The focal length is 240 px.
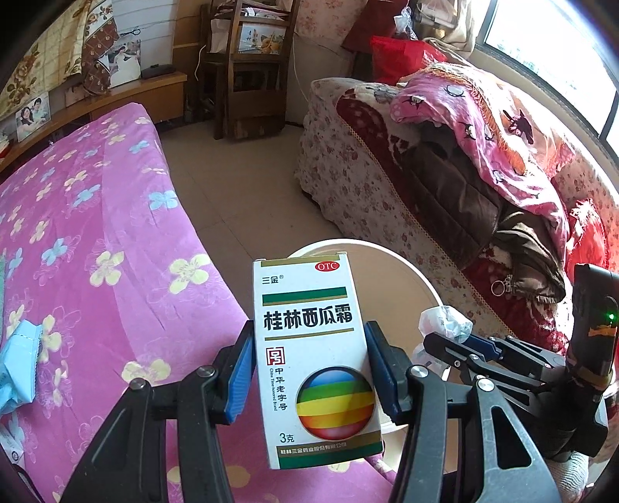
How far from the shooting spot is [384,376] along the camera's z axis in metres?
0.078

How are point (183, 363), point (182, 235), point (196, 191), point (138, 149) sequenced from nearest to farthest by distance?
1. point (183, 363)
2. point (182, 235)
3. point (138, 149)
4. point (196, 191)

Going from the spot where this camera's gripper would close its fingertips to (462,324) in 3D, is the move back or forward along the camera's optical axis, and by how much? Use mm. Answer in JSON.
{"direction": "forward", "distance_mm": 30}

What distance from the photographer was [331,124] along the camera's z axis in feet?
2.073

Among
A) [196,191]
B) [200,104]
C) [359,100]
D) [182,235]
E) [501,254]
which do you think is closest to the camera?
[182,235]

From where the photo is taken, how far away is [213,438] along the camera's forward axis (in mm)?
48

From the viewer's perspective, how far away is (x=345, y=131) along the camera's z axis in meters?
0.597

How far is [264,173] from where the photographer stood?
39.67 inches

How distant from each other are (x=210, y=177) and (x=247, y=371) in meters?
1.028

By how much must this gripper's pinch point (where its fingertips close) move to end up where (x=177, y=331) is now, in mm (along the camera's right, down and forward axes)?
(-90, 10, 11)

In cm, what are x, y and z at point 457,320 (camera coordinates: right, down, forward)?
(12.2, 4.5, 16.4)

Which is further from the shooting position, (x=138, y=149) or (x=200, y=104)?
(x=200, y=104)

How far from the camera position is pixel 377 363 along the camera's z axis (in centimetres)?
8.9

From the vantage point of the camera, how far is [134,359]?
0.394 ft

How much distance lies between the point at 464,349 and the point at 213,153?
1.260 metres

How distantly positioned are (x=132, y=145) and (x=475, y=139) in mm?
639

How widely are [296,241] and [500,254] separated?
2.029ft

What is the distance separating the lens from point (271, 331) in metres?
0.103

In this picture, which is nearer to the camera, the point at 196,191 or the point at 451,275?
the point at 451,275

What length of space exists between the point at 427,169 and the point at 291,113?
48.42 inches

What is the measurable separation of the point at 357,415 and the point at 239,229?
2.532 ft

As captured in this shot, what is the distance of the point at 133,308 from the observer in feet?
0.460

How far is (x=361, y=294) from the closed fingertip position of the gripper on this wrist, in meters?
0.301

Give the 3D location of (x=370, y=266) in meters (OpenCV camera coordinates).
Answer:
(0.096, 0.001, 0.366)

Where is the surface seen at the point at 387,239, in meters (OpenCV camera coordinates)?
(0.224, -0.075, 0.649)

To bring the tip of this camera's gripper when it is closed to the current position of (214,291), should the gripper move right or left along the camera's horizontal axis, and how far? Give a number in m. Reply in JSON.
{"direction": "left", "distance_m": 0.070}
